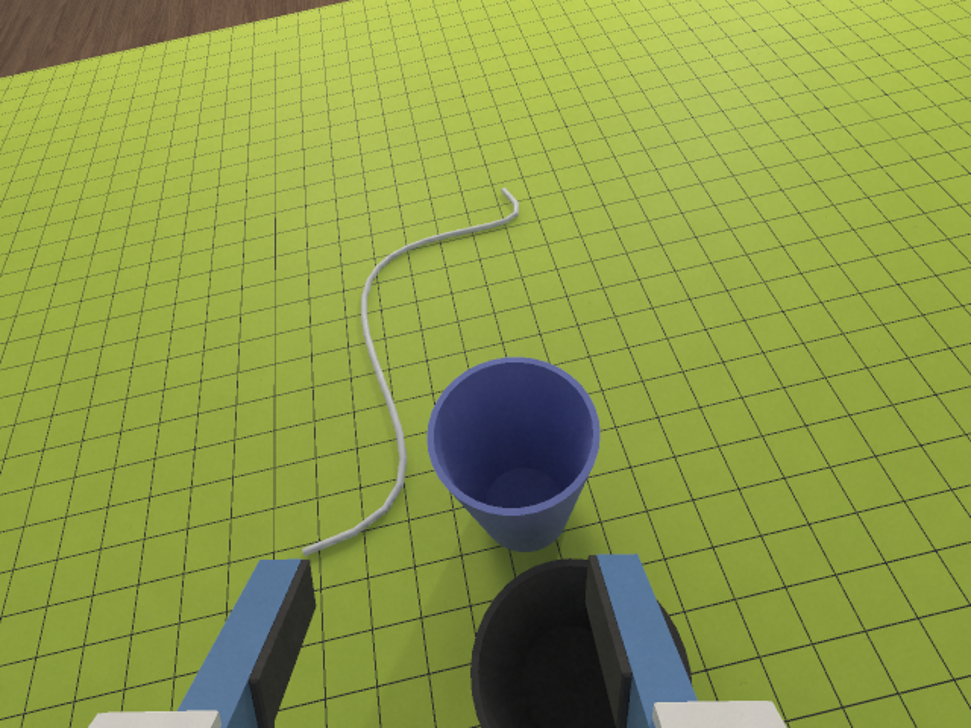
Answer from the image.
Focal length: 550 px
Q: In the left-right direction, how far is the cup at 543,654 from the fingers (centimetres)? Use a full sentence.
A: The arm's lateral step to align the jaws with the cup at 543,654 is 4.0 cm to the right.
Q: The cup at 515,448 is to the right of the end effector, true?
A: Yes
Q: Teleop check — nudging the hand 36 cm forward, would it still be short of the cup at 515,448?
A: No
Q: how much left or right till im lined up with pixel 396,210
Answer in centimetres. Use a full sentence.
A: The left-right offset of pixel 396,210 with respect to the end effector is 6.4 cm to the left.
